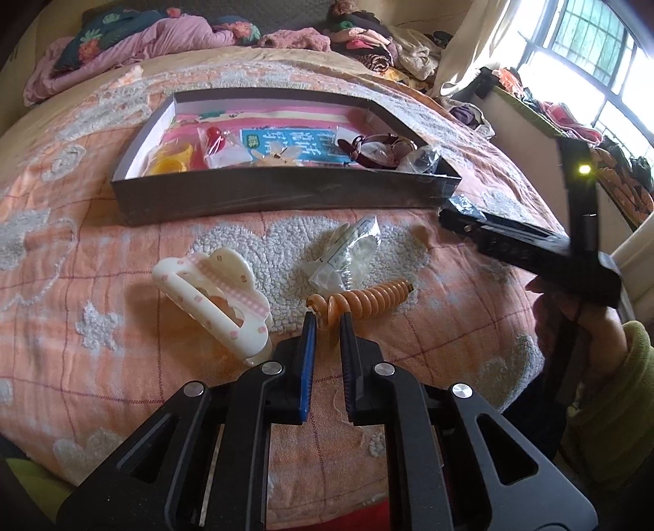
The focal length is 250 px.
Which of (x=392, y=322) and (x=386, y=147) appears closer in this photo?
(x=392, y=322)

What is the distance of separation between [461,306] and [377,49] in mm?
1741

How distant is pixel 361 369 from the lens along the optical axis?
0.250 ft

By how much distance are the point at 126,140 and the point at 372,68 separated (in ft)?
5.165

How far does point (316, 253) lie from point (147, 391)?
0.140 metres

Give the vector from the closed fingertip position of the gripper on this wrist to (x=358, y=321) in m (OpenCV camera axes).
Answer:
(0.019, 0.002, 0.019)

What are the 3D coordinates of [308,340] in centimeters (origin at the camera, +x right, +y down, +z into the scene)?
(-0.7, 2.9, 9.0)

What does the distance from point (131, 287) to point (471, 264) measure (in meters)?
0.268

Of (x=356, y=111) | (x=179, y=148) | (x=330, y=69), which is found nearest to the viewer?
(x=179, y=148)

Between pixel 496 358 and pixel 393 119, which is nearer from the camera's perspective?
pixel 496 358

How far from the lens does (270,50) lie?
87.9 cm

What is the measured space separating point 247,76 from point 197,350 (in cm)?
58.1

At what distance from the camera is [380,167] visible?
0.238 m

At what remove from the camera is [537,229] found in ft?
0.583

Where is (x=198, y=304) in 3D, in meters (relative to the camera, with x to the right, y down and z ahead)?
(-0.059, 0.020, 0.105)

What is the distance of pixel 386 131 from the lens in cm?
31.9

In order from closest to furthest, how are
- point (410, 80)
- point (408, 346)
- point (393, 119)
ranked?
point (408, 346) < point (393, 119) < point (410, 80)

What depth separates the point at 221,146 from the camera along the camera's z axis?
199mm

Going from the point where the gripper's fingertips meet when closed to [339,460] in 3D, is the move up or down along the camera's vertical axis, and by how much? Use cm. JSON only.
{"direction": "down", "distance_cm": 7.1}

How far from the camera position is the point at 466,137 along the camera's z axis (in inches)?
18.58

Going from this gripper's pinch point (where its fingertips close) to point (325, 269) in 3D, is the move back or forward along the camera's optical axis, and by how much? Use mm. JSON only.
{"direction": "forward", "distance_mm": 25}

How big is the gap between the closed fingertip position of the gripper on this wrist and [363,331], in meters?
0.029

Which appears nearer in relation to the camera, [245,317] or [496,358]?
[245,317]

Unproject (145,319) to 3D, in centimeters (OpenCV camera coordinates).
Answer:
(-10.5, 3.4, 11.6)

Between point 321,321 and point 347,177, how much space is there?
0.352 feet

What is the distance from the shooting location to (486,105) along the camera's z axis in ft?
4.402

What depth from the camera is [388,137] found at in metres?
0.257
